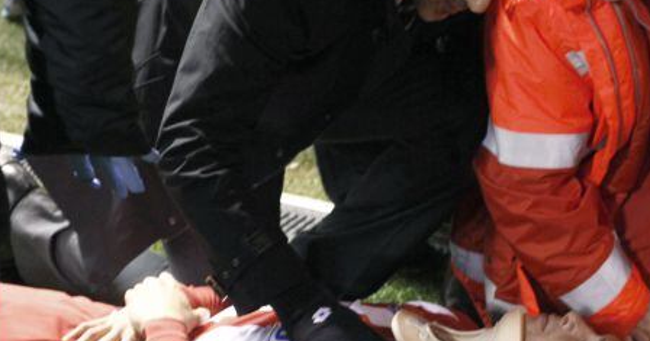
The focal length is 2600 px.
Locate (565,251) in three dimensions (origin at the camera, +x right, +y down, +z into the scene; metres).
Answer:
(0.47, 0.16, 5.13)

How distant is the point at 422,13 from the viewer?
4779 mm

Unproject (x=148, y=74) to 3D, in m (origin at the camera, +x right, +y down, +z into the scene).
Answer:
(-0.35, -0.19, 5.17)

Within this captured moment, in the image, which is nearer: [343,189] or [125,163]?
[125,163]

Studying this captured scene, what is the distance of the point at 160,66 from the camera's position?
517 centimetres

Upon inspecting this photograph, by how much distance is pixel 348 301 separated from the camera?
571 centimetres

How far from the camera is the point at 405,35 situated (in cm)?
526

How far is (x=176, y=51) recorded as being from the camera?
5.17 metres

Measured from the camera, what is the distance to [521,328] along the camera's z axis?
15.2 ft

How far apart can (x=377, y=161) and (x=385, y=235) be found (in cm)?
23

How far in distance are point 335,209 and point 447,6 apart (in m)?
1.35

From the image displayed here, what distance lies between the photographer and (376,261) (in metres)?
5.81

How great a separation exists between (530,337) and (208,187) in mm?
643

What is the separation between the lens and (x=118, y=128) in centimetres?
396

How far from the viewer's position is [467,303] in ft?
19.6

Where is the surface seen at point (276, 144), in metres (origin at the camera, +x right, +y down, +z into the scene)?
(-0.10, -0.05, 5.09)

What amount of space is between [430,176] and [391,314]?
78 centimetres

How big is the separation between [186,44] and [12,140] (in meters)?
2.37

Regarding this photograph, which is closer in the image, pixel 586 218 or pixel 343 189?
pixel 586 218

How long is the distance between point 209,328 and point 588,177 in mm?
855
